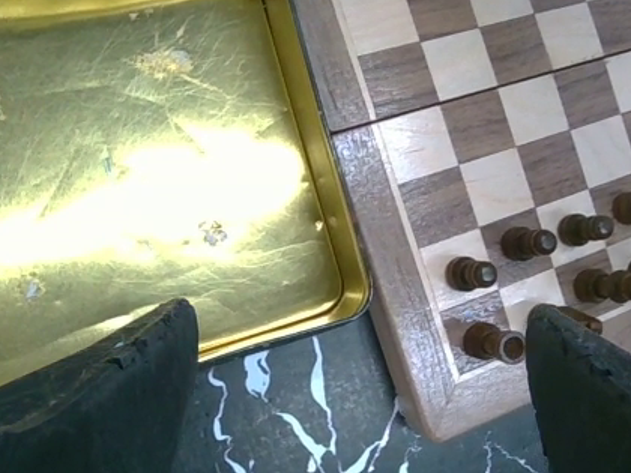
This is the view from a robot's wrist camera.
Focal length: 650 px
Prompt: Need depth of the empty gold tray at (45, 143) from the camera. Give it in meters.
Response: 0.277 metres

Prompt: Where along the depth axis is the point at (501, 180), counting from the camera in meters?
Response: 0.293 metres

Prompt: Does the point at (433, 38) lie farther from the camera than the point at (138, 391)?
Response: yes

